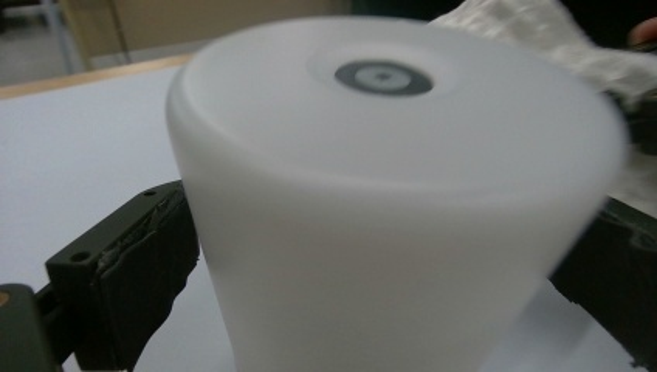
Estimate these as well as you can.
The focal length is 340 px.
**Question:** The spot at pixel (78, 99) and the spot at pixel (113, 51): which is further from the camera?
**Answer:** the spot at pixel (113, 51)

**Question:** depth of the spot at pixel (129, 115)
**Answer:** 0.290 meters

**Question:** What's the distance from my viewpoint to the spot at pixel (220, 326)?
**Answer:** 0.150 meters

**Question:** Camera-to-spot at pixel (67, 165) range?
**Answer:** 0.235 meters

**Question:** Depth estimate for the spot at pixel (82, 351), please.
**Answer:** 0.062 meters

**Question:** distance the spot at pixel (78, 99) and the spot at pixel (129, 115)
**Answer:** 0.065 meters

